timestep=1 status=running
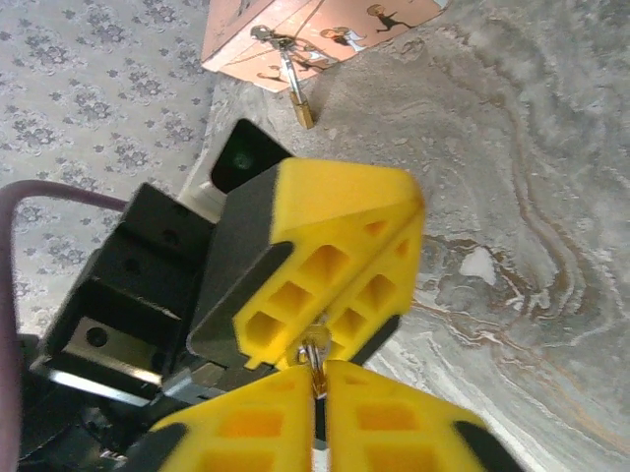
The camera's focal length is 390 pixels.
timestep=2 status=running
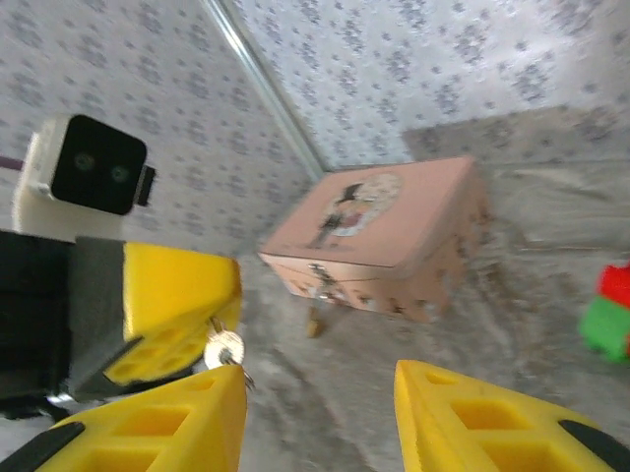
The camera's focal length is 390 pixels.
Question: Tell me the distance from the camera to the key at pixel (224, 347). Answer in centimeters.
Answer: About 10.4 cm.

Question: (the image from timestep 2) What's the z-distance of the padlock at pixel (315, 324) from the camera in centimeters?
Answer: About 46.4 cm.

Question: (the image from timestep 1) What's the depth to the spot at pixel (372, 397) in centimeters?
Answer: About 7.3 cm.

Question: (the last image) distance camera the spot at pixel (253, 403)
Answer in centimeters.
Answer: About 43.6 cm.

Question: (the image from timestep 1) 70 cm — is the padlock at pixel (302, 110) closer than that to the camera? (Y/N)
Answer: Y.

